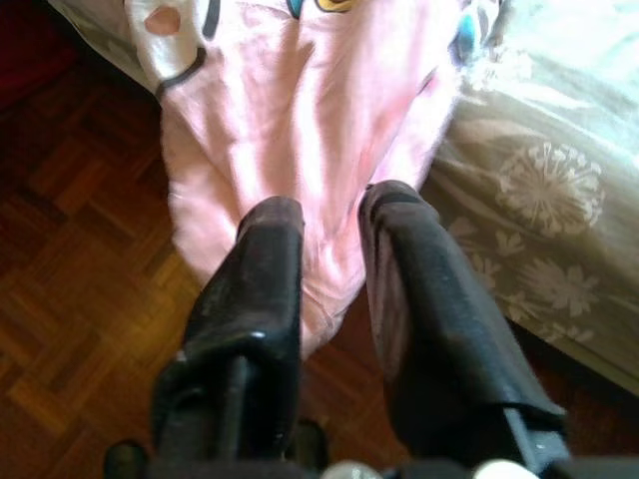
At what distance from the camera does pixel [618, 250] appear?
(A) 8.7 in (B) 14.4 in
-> (B)
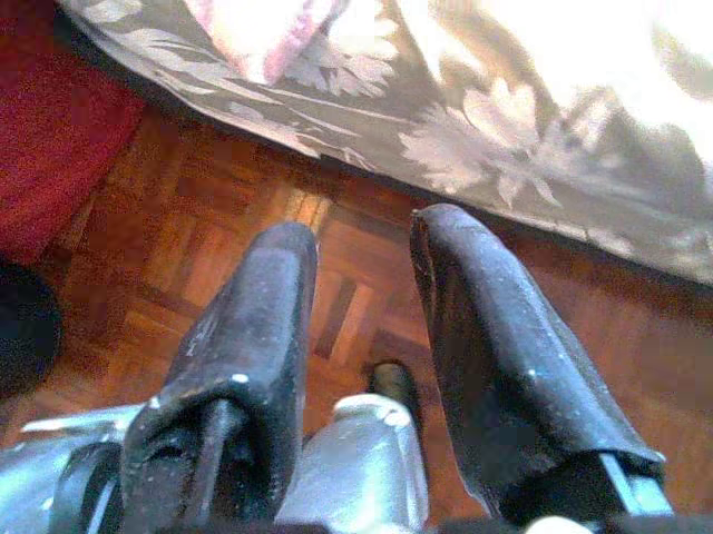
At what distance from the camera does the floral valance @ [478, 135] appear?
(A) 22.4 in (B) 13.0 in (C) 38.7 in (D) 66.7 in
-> (B)
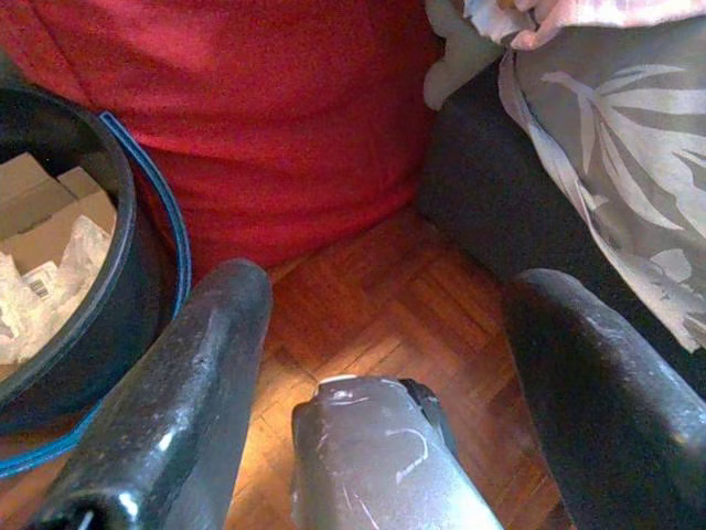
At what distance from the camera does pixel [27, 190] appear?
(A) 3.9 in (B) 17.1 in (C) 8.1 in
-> (B)
